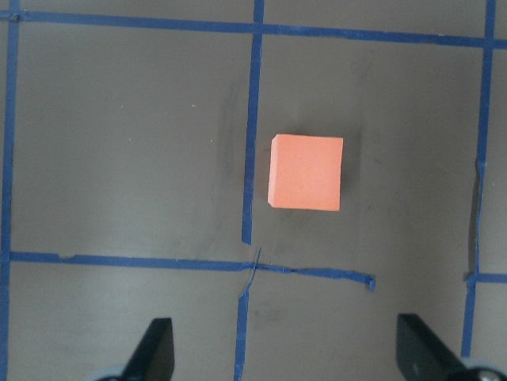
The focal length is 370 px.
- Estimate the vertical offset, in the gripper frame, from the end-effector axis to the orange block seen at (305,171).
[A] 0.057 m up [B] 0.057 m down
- A
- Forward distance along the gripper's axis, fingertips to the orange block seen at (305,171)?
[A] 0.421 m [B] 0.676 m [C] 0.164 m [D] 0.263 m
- C
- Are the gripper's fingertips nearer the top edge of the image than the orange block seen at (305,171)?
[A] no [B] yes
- A
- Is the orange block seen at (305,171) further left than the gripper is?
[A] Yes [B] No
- B
